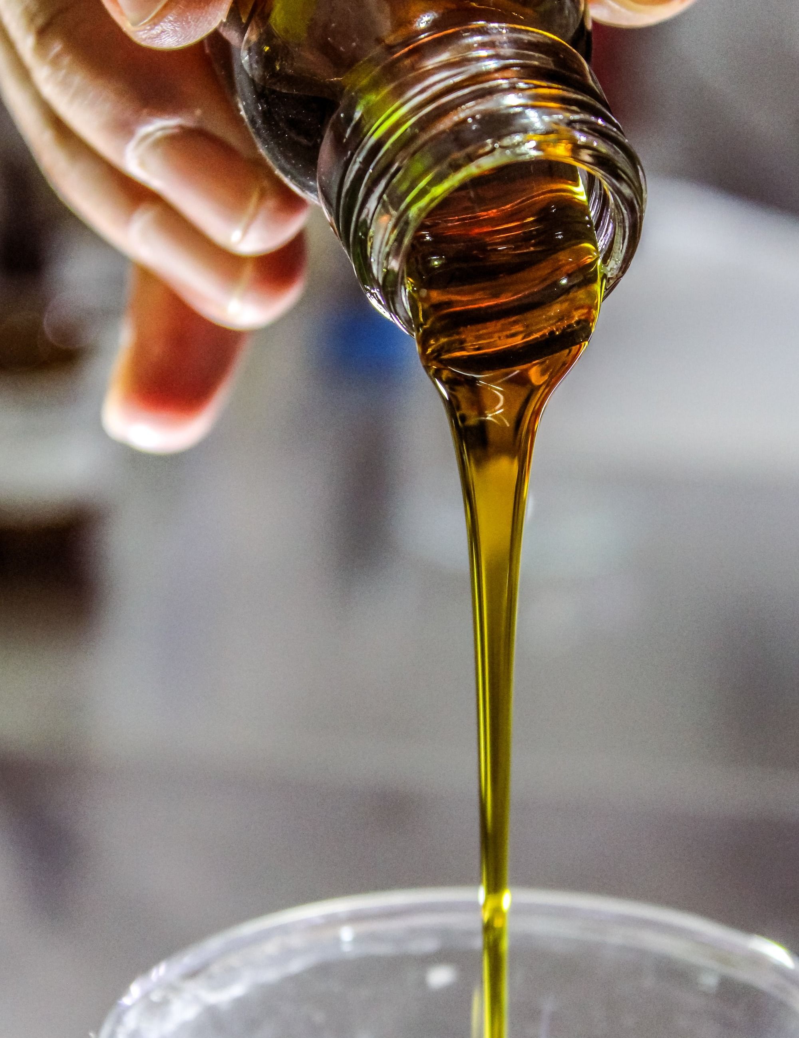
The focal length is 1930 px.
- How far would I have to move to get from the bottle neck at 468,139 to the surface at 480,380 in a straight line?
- about 2.5 cm
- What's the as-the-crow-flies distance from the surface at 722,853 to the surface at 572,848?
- about 2.0 cm
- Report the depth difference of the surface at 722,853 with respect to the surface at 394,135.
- about 8.2 cm
